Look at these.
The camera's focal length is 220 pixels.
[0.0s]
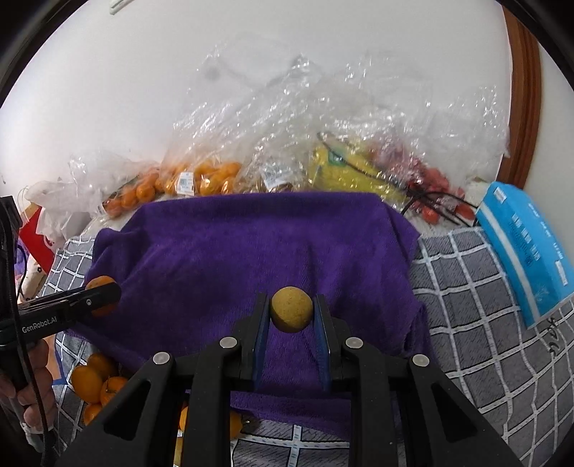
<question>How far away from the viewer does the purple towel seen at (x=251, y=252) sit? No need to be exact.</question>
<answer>About 228mm.</answer>
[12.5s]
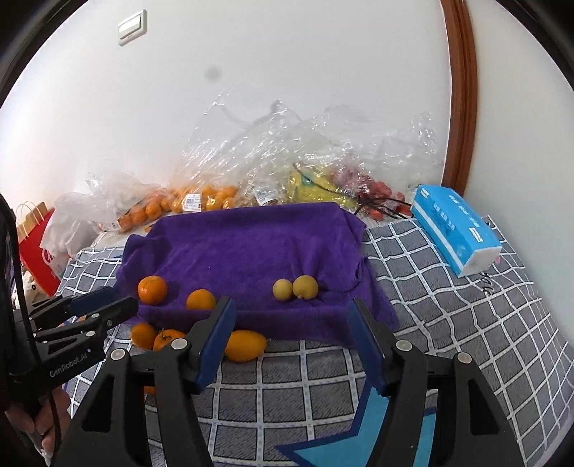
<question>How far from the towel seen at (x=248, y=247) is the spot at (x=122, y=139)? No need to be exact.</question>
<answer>About 468mm.</answer>
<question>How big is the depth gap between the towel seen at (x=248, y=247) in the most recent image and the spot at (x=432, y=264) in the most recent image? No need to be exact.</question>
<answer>About 75mm.</answer>
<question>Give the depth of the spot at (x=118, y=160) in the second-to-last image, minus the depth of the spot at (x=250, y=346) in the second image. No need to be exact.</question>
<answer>90mm.</answer>
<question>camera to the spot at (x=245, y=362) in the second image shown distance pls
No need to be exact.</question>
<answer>About 195mm.</answer>
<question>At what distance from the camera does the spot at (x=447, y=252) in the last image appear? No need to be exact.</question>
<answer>About 260mm.</answer>
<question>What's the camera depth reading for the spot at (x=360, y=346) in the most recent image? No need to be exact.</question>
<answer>About 87mm.</answer>
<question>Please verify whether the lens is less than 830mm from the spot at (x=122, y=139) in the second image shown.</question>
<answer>Yes.</answer>
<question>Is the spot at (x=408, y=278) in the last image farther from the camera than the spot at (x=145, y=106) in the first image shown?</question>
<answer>No.</answer>
